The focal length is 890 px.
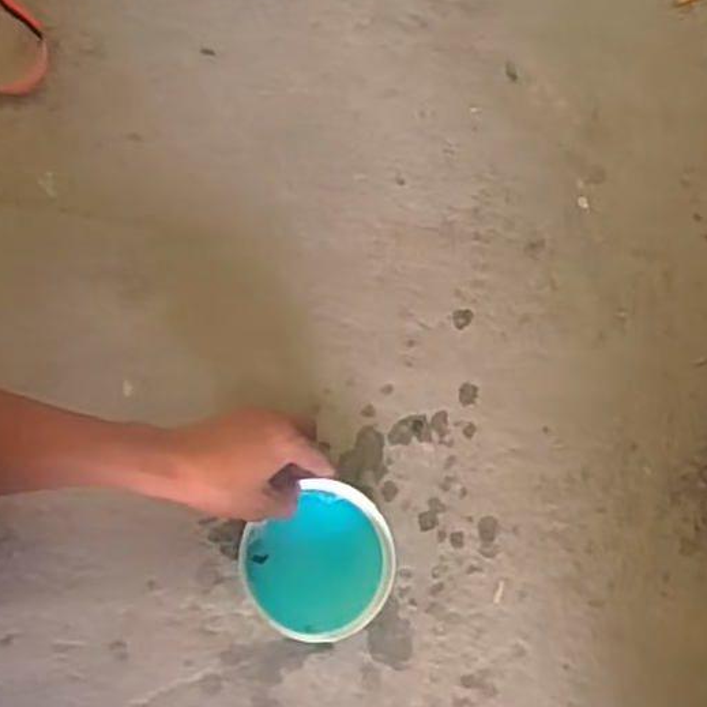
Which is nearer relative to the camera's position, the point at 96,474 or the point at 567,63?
the point at 96,474

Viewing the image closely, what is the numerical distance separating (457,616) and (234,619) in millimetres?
181

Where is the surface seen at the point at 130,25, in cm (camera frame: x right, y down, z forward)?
(-21.6, -31.7, 83.1)

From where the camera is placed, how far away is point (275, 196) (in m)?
0.81

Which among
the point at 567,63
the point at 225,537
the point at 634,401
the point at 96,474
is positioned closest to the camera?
the point at 96,474

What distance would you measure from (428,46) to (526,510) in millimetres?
460

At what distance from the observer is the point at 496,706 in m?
0.73

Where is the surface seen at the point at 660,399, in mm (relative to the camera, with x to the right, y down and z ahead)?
(275, 41, 813)

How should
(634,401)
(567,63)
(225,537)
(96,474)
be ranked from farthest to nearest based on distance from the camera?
(567,63)
(634,401)
(225,537)
(96,474)

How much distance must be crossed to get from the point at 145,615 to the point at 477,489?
0.959 feet

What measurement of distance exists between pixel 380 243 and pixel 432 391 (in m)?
0.14

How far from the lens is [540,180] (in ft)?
2.80

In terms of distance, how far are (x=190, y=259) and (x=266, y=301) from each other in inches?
3.11

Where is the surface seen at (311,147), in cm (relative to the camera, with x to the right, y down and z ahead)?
(-4.0, -19.5, 82.7)

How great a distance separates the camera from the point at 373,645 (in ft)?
2.40

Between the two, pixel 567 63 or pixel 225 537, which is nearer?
pixel 225 537

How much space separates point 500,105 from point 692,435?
358mm

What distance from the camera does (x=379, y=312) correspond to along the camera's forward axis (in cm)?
79.5

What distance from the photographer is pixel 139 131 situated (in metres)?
0.81

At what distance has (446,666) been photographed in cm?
73.5

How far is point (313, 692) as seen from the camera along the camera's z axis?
2.353 feet

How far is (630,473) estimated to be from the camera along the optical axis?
792 mm

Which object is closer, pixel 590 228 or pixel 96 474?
pixel 96 474
